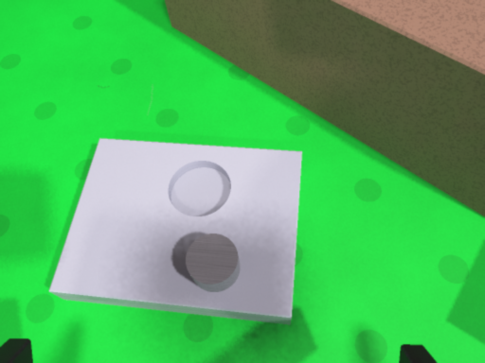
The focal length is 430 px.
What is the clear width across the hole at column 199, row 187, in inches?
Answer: 0.9
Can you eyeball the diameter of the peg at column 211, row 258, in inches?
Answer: 0.6
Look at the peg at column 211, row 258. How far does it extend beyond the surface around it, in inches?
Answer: 0.4
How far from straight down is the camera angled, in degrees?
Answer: 29
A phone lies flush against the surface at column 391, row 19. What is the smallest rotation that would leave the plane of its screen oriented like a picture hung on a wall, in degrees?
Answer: 88
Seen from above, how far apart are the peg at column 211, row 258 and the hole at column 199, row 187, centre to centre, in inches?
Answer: 1.2
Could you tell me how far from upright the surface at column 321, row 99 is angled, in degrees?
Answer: 0
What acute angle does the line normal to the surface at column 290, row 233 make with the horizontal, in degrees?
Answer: 89
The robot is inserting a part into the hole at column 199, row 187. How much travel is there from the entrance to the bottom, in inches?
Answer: 0.2
